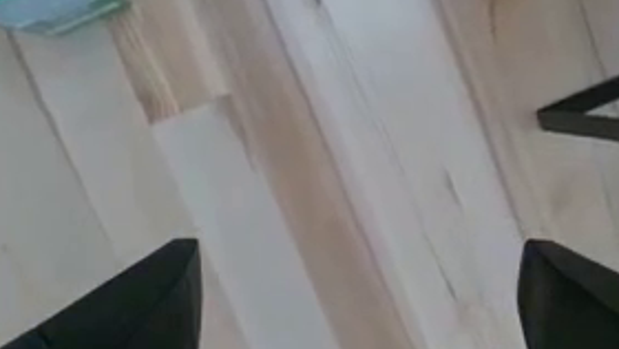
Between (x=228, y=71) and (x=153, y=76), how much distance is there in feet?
0.12

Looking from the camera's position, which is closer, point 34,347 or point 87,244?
point 34,347

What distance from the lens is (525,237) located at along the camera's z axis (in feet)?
1.27

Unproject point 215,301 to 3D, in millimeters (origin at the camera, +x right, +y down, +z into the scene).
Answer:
(-50, 67, 376)

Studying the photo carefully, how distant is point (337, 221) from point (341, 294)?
4.0 cm

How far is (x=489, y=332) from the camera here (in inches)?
15.41

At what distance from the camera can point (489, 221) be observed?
0.38m

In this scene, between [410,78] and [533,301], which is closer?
[533,301]

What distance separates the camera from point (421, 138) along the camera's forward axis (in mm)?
374

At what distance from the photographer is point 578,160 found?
15.05 inches

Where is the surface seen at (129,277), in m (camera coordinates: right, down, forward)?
(-0.023, 0.013, 0.090)

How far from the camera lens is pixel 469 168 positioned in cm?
37.8

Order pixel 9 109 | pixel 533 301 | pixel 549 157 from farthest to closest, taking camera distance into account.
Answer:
pixel 549 157 → pixel 9 109 → pixel 533 301

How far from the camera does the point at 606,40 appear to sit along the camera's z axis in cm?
37.5

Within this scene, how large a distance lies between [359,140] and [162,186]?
10.4 cm

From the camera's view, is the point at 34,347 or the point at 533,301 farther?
the point at 533,301

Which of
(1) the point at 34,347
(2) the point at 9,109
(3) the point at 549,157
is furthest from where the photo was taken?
(3) the point at 549,157

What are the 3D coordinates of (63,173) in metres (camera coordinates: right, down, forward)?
(-0.126, -0.001, 0.361)

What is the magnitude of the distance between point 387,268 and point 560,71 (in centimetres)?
13.8

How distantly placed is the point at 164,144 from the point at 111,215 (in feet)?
0.15

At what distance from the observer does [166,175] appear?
36.5cm

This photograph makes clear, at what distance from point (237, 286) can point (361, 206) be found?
0.254 ft

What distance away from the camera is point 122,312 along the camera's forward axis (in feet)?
0.26
